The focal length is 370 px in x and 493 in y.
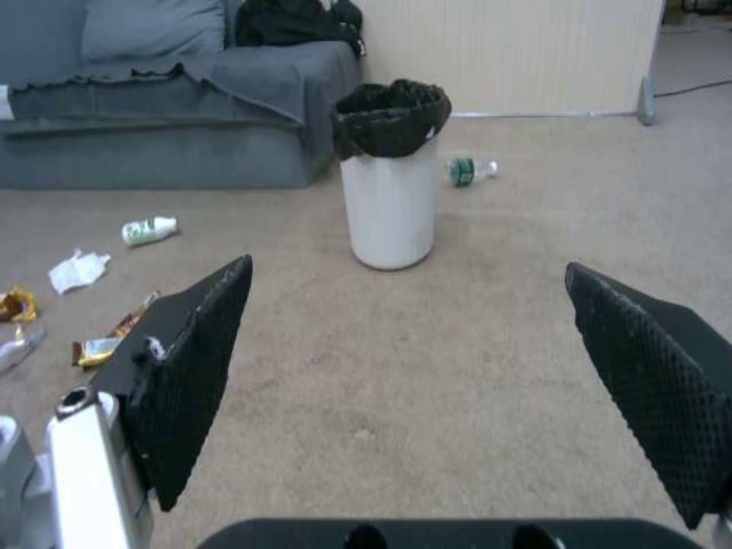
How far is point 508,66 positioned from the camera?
5.321ft

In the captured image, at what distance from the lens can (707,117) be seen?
141.7cm

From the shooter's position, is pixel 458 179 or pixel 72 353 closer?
pixel 72 353

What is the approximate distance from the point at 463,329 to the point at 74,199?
145.2 cm

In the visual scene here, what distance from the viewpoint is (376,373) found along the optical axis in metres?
0.616

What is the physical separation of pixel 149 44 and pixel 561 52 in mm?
1707

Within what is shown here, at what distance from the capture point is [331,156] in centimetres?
139.0

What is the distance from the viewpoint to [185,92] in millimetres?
1156

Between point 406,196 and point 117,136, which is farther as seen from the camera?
point 117,136

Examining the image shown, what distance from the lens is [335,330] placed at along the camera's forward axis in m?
0.704

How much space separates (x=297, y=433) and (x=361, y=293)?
29.6cm

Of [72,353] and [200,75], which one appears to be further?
[200,75]

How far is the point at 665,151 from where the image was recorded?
1212mm

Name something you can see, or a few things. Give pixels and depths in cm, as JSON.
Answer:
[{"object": "trash bin", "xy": [391, 184], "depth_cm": 75.0}]

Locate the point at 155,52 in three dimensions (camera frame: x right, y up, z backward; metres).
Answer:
(-0.863, 0.696, -1.519)

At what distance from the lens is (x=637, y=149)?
1.244m

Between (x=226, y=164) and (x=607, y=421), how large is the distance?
1.185 meters

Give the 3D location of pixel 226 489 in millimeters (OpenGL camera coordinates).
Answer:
(-183, -206, -487)
